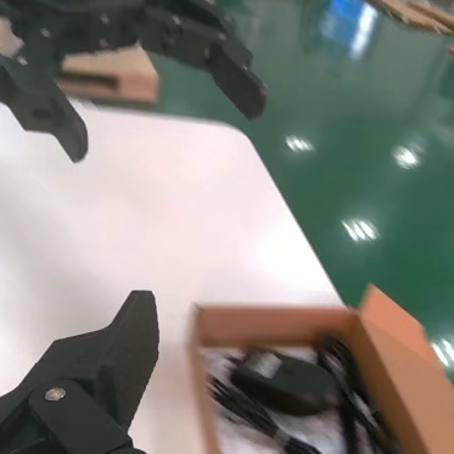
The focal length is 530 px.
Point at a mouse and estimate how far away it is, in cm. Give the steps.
Pixel: (280, 382)
Edges: (232, 368), (338, 400)
Span in the image = √((338 - 232)² + (400 - 368)²) = 111 px
Real span ≈ 10.3 cm
Distance = focal length · real span / span in the image = 530 · 10.3 / 111 = 49.2 cm
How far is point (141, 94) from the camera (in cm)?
279.7
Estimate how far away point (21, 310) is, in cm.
54.0
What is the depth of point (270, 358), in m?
0.510
